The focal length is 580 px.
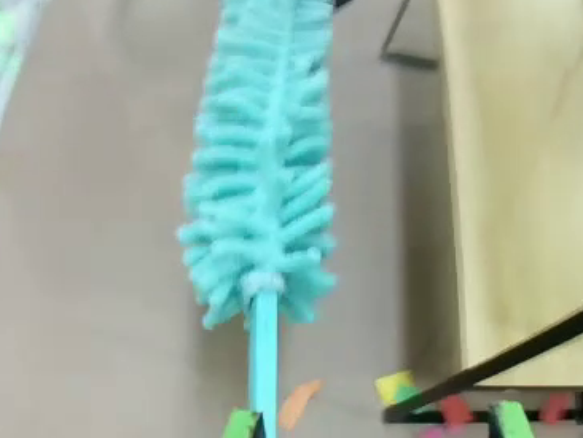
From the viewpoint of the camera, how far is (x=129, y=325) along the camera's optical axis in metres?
0.479

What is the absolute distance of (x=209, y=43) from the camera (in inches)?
23.89

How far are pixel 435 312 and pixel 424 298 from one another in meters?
0.016

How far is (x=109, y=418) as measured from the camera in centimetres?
44.5

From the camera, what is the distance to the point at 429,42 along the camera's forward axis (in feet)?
2.028

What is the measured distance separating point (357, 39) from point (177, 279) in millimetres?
324

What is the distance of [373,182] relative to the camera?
543 millimetres

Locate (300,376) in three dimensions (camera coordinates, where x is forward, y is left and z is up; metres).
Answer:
(0.465, -0.006, -0.129)

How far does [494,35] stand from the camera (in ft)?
1.370

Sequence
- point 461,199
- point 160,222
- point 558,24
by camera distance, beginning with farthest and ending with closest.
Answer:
point 160,222 > point 558,24 > point 461,199

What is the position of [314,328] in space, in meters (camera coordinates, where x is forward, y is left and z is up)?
(0.482, -0.019, -0.092)

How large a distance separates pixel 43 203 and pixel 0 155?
8.0cm

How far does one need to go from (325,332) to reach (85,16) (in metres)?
0.448

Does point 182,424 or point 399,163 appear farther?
point 399,163

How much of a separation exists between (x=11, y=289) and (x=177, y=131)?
21.8 cm

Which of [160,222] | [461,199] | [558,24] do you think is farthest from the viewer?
[160,222]

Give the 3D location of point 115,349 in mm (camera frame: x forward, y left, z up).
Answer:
(470, 151, -108)

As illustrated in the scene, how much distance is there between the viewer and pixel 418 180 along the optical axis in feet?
1.785

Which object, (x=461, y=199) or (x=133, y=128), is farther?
(x=133, y=128)

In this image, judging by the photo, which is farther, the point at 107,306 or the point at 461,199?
the point at 107,306

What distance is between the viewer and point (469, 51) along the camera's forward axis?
16.13 inches

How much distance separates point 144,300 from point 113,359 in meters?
0.057

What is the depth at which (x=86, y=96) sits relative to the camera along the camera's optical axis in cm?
57.5
